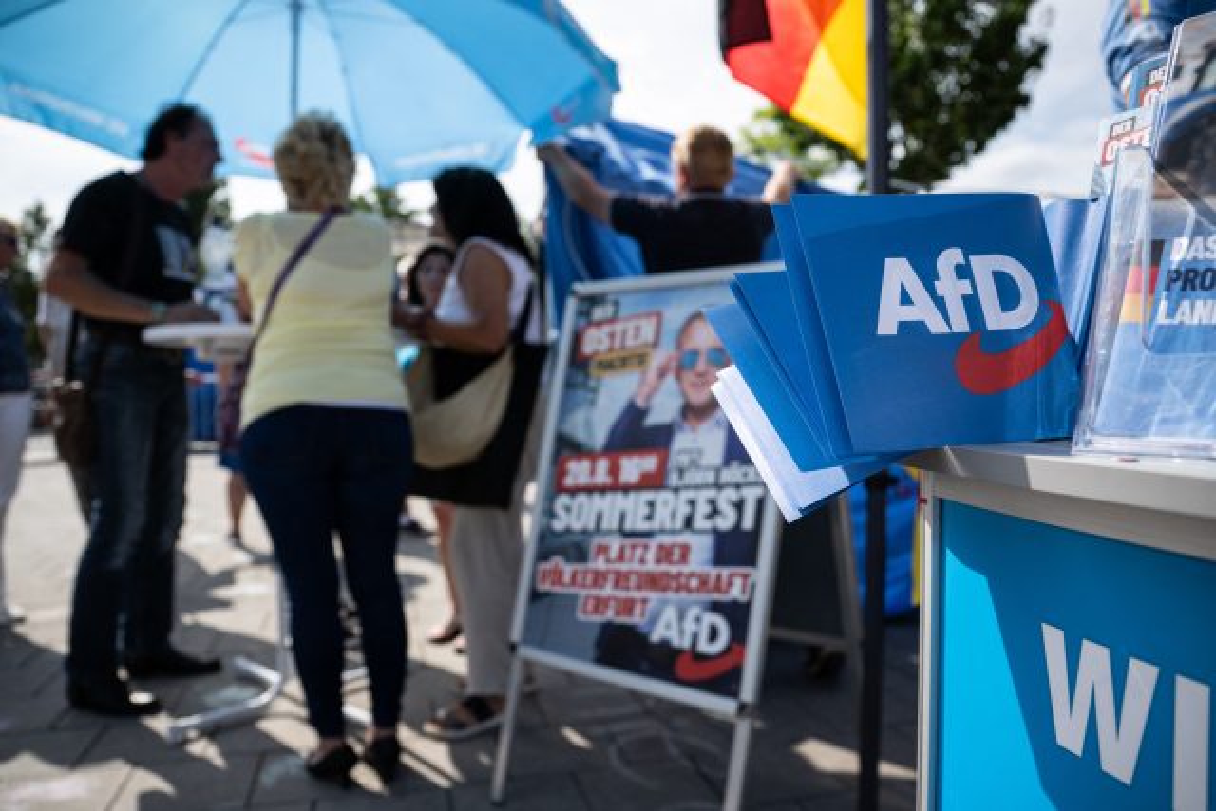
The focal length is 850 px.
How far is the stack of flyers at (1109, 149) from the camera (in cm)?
95.8
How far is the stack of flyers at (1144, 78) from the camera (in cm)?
95.5
